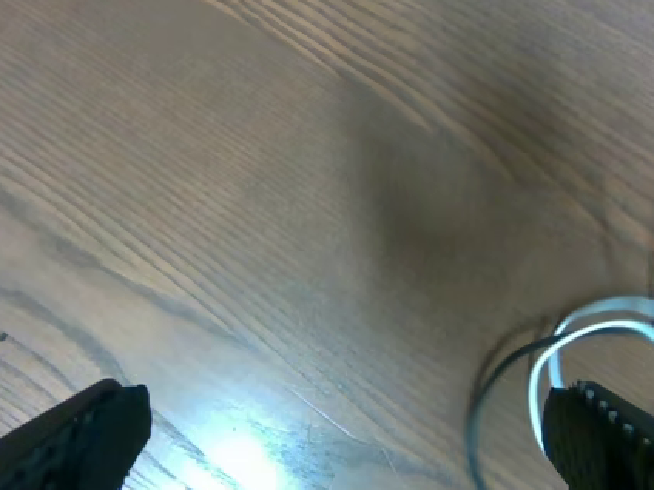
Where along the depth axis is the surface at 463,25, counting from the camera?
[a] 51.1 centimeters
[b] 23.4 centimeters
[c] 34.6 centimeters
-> c
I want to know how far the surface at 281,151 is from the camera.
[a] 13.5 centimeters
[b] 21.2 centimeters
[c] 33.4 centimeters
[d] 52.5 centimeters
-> c
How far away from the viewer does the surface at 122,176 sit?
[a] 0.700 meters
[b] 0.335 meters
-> b
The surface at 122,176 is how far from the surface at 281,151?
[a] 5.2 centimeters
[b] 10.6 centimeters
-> b
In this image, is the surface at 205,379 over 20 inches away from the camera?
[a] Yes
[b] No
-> b
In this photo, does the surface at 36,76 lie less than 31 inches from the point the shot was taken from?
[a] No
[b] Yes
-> b
